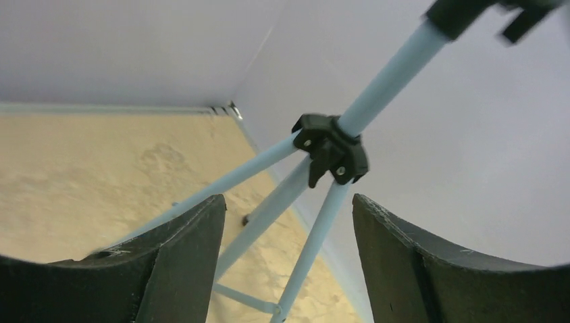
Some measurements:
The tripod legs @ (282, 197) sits 24 centimetres from the camera.
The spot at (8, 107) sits 42 centimetres from the camera.
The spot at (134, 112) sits 54 centimetres from the camera.
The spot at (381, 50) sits 48 centimetres from the camera.
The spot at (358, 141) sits 21 centimetres from the camera.
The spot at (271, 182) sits 61 centimetres from the camera.
